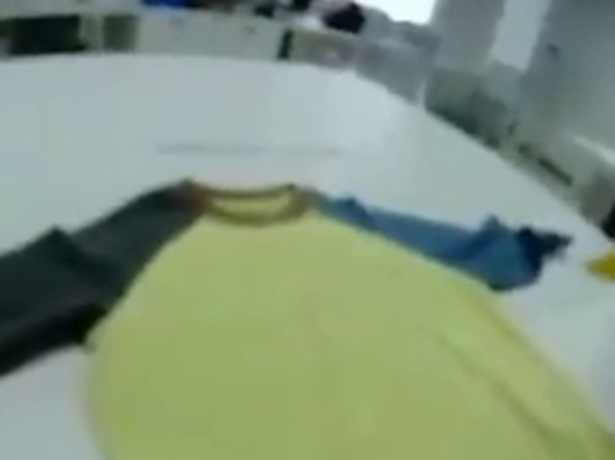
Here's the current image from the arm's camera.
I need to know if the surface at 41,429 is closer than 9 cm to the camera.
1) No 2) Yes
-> 1
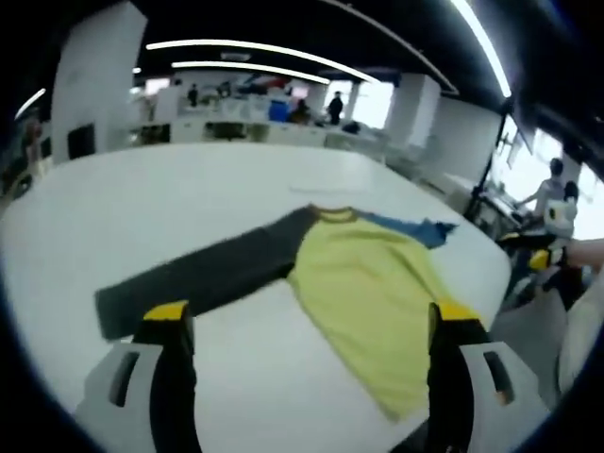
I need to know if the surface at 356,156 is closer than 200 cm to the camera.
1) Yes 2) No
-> 1
